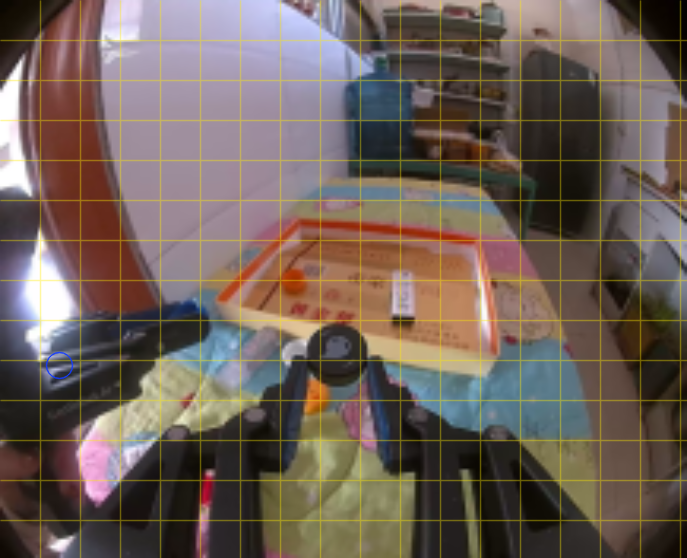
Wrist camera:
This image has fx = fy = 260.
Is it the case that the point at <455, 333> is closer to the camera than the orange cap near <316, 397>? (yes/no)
No
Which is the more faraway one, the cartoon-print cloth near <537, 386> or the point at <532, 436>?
cartoon-print cloth near <537, 386>
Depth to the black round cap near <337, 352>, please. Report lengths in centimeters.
12.2
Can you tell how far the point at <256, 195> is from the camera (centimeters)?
47.7
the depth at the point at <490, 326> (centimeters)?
23.1
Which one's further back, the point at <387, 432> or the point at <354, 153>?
point at <354, 153>
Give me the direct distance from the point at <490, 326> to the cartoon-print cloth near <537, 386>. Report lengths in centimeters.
8.2
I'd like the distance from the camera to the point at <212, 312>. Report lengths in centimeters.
31.1
